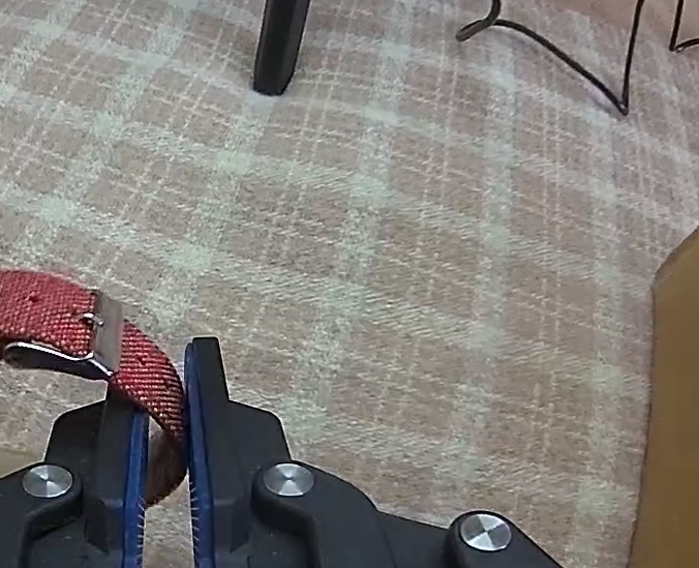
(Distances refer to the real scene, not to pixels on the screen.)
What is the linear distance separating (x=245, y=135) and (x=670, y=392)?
0.17 metres

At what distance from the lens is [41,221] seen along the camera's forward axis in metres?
0.18

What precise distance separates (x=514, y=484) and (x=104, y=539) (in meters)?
0.13

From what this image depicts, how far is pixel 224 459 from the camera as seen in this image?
0.08 metres

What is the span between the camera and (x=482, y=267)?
207 millimetres

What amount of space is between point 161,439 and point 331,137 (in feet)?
0.48

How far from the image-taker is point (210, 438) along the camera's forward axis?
0.09m

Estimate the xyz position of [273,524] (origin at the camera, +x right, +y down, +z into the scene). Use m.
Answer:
(-0.008, 0.031, 0.078)

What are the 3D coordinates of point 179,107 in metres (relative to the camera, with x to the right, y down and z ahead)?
(-0.060, -0.063, 0.214)

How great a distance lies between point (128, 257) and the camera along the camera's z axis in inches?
7.13

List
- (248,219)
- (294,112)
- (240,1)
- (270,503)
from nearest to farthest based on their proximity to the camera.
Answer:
(270,503), (248,219), (294,112), (240,1)

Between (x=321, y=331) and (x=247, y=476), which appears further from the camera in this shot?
(x=321, y=331)

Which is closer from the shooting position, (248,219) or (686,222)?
(248,219)

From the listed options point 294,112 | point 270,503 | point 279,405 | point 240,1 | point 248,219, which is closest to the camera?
point 270,503

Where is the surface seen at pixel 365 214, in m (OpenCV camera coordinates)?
(0.005, -0.022, 0.206)

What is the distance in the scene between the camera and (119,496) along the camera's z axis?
74 mm

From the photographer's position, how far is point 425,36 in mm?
259

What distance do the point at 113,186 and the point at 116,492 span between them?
0.14 meters

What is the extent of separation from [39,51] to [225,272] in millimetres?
122

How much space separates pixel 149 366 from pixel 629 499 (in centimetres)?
15.6

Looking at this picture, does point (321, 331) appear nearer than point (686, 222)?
Yes

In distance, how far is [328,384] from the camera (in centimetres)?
17.7

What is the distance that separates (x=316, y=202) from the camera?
20.5 cm
